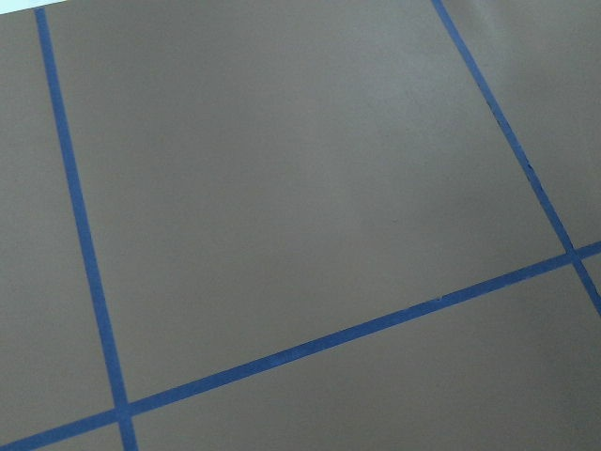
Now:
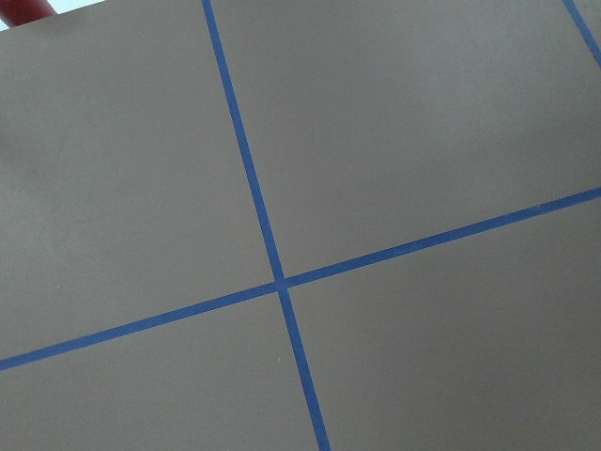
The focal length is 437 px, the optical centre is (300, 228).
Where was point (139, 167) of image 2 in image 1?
out of view
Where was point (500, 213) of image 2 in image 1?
[396, 308]
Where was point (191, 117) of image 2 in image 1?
[15, 185]
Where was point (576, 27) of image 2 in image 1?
[477, 88]
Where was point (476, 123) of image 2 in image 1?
[370, 197]
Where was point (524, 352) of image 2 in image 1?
out of view
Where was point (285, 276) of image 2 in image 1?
[130, 401]
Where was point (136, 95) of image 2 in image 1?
out of view
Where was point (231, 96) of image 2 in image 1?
[71, 157]
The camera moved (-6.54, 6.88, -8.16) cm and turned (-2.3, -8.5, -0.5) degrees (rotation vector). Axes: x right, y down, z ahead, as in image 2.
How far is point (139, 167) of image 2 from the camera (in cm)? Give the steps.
Same point in image 1: out of view, so can't triangulate
Estimated depth ≈ 47.6 cm
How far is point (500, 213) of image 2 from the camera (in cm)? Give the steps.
Same point in image 1: (396, 308)
Lens distortion: small
Corrected for the turn = (396, 308) rotated by (2.3, 8.5, 0.5) degrees = (465, 294)
Disparity in y = 294 − 213 = 81 px
Pixels from centre = 294 − 228 = 66 px
Depth = (focal length × move down − pixels from centre × move ahead) / disparity = (437 × 6.88 − 66 × (-8.16)) / 81 = (3006.56 − (-538.56)) / 81 = 3545.12 / 81 = 43.8 cm
